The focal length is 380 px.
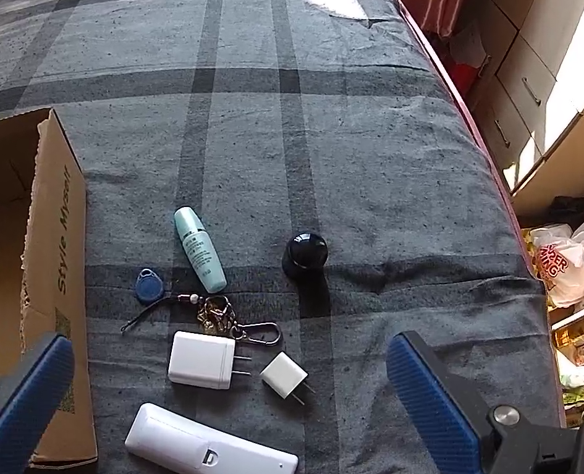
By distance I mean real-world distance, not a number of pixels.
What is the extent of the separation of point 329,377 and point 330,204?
17.3cm

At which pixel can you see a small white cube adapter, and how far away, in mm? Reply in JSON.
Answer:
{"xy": [284, 376], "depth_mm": 287}

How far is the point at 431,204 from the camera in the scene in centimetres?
40.1

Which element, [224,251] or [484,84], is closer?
[224,251]

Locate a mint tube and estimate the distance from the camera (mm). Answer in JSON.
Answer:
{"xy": [201, 249], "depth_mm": 329}

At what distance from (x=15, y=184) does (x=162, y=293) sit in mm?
210

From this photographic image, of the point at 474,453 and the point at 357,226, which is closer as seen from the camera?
the point at 474,453

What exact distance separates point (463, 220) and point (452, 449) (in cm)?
35.6

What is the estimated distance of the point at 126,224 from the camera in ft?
1.160

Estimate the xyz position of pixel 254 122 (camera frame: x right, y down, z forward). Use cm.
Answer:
(-4.3, -13.6, 43.9)

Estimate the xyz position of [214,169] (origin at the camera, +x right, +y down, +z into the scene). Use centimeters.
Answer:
(-8.2, -7.3, 39.8)

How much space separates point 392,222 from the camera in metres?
0.390

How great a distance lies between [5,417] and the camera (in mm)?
61

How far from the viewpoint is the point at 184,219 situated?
34.6 centimetres

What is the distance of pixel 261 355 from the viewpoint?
0.312 metres

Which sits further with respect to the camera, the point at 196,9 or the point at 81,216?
the point at 196,9

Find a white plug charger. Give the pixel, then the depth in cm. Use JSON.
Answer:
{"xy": [202, 359], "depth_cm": 28.4}

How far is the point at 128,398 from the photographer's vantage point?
0.274m

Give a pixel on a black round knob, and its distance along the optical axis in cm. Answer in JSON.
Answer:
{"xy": [304, 255], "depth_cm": 32.8}

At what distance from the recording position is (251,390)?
29.6 centimetres

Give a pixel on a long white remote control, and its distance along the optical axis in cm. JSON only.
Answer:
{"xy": [211, 453], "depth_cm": 25.3}

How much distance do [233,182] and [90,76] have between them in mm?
291
